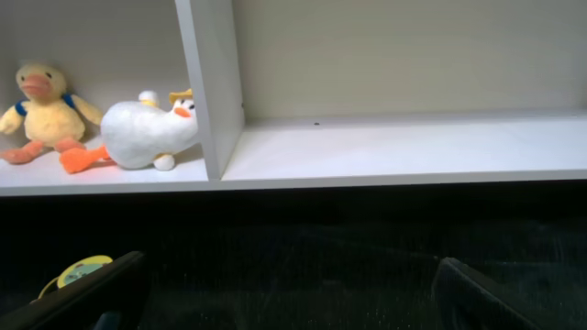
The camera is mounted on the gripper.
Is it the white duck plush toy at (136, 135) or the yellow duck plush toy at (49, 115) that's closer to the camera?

The white duck plush toy is closer.

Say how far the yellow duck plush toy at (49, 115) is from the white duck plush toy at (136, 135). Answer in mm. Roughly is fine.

162 mm or so.

